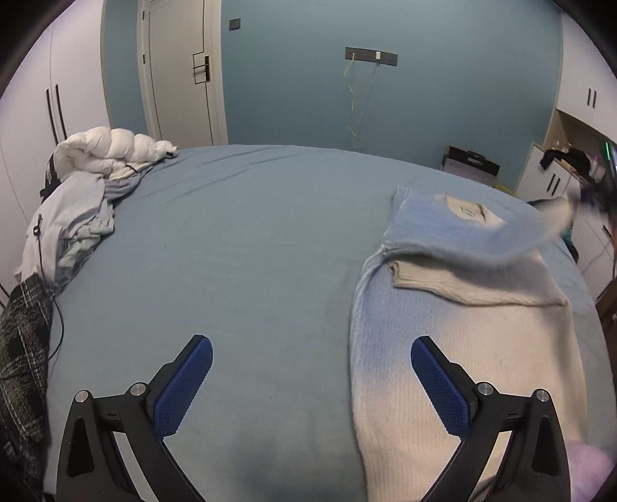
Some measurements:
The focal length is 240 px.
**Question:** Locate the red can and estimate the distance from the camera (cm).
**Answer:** The camera can't see the red can from here.

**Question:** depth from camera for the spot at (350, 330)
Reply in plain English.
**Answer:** In camera coordinates, the spot at (350, 330) has a depth of 33.1 centimeters.

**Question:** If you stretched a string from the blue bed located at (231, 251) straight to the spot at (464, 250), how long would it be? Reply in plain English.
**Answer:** A straight line from the blue bed located at (231, 251) to the spot at (464, 250) would be 48.3 centimeters long.

